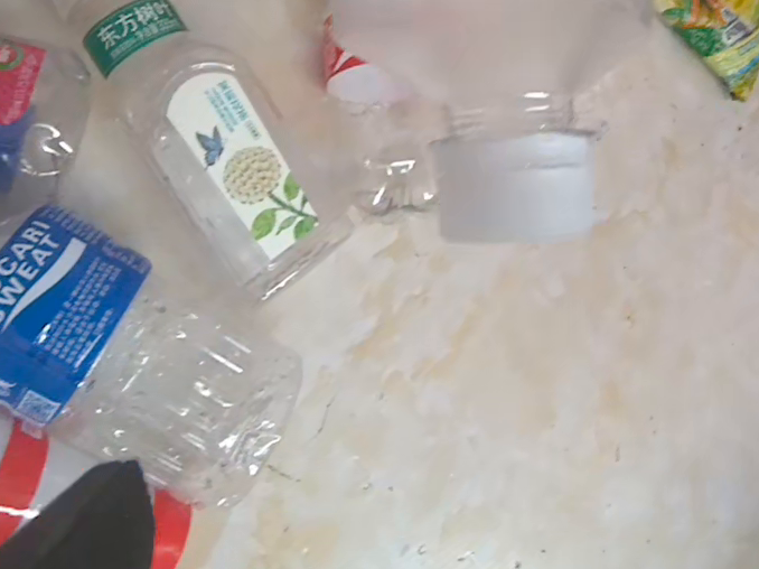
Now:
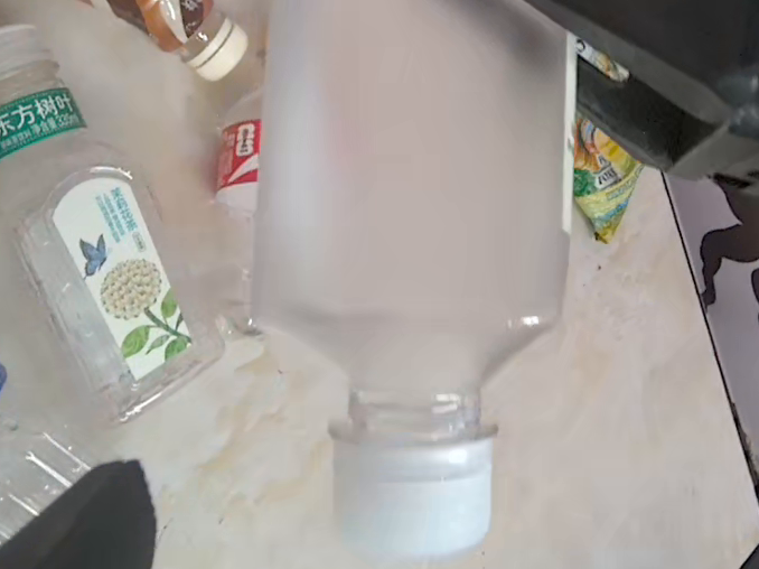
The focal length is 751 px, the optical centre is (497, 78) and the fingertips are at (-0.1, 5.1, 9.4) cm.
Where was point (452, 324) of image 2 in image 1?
[537, 16]
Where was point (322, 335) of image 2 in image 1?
[409, 43]
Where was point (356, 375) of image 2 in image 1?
[450, 91]
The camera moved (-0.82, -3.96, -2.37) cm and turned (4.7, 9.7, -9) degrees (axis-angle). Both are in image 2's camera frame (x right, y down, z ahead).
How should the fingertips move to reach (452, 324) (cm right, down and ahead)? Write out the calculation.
In image 1: (537, 16)
Lens distortion: small, but non-square pixels can throw off triangulation
Estimated depth ≈ 13.5 cm
Right of the camera ≈ -0.8 cm
Down from the camera ≈ 4.1 cm
Offset = (right, down, depth) − fingertips = (-0.8, 4.1, 13.5) − (-0.1, 5.1, 9.4) = (-0.7, -1.0, 4.1) cm
Is that point where the fingertips would close? no
